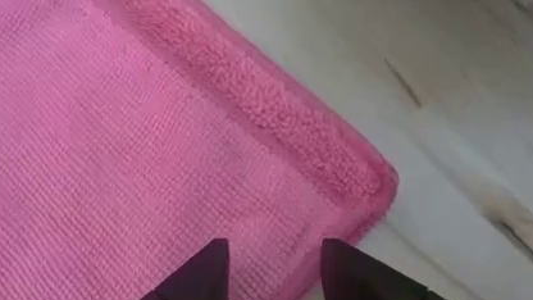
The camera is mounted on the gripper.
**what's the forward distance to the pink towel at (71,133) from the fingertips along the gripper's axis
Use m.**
Approx. 0.036 meters.

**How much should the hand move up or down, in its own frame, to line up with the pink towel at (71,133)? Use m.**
The gripper's vertical error to the pink towel at (71,133), expressed in its own frame, is 0.023 meters up.

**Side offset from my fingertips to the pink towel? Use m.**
Roughly 0.064 meters to the left for the pink towel.

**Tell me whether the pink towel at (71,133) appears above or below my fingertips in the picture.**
The pink towel at (71,133) appears above the fingertips in the picture.

